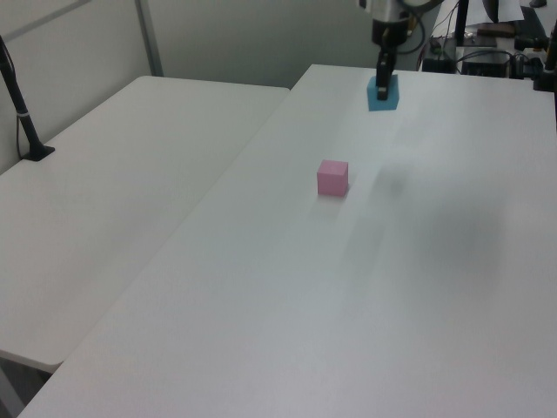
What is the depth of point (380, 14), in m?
1.081
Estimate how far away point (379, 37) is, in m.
1.119
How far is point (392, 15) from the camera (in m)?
1.073
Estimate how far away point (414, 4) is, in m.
0.948
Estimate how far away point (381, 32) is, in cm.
111.0
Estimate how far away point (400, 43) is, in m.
1.122
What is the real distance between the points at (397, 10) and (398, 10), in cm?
0.2
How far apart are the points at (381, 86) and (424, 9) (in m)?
0.244
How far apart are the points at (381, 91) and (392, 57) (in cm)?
7.5
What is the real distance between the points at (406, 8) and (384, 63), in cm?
15.9
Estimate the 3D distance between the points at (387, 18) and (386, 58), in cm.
8.5
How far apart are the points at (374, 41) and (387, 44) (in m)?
0.032
